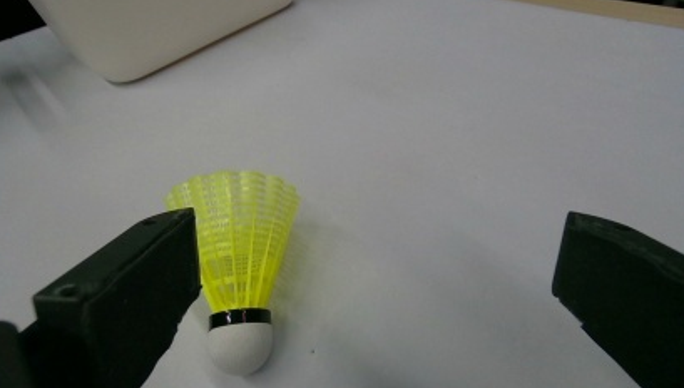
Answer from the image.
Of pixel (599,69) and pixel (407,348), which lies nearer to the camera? Pixel (407,348).
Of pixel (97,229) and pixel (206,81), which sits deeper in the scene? Pixel (206,81).
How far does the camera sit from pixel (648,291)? 64 mm.
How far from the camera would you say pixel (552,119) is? 236 mm.
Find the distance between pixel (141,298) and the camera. 67 mm.
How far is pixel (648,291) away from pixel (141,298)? 91 mm.
